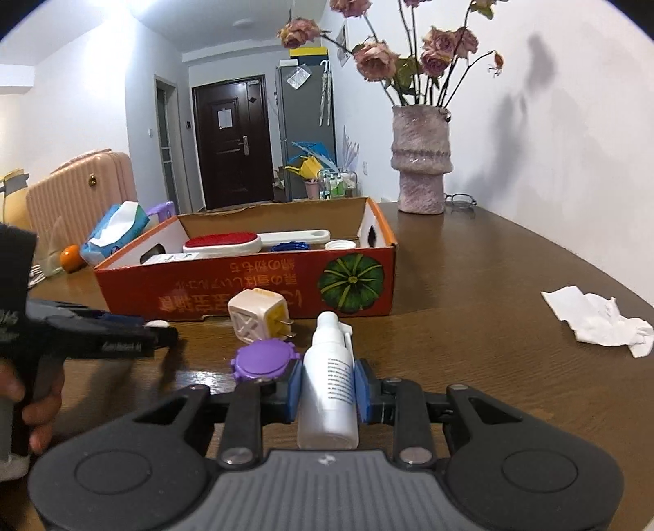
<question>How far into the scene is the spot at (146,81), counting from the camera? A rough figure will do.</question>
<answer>Roughly 89 inches</answer>
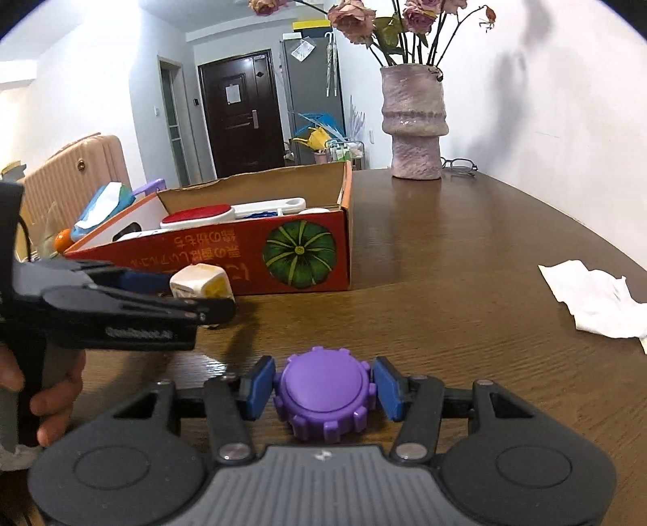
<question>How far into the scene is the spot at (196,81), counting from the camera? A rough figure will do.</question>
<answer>Roughly 139 inches</answer>
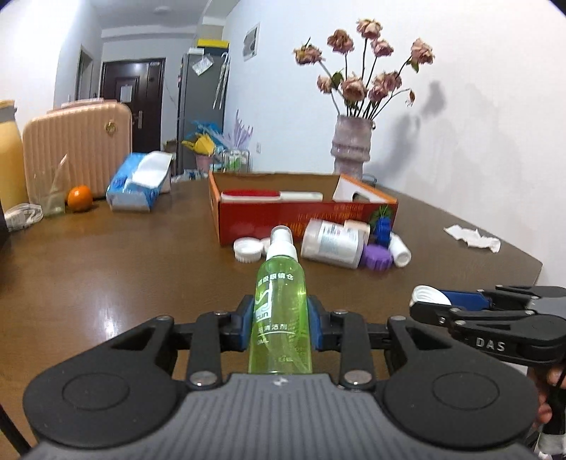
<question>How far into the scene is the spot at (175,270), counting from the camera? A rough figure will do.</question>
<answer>Roughly 13 inches</answer>
